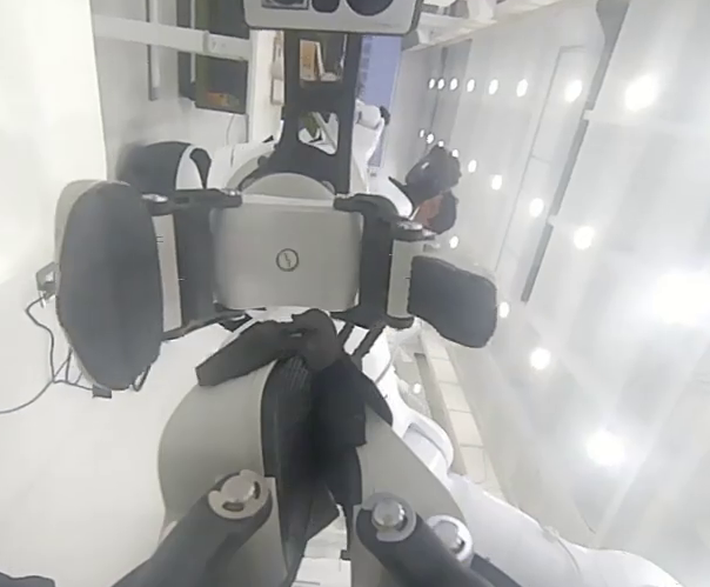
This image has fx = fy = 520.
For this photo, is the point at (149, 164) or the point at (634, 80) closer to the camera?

point at (149, 164)

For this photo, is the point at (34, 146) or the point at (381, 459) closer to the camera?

point at (381, 459)

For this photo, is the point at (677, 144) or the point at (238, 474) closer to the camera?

point at (238, 474)

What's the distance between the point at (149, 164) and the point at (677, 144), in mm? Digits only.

4906

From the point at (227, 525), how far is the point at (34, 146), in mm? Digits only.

408

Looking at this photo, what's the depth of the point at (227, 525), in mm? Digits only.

83

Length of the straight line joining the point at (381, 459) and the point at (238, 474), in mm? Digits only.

30

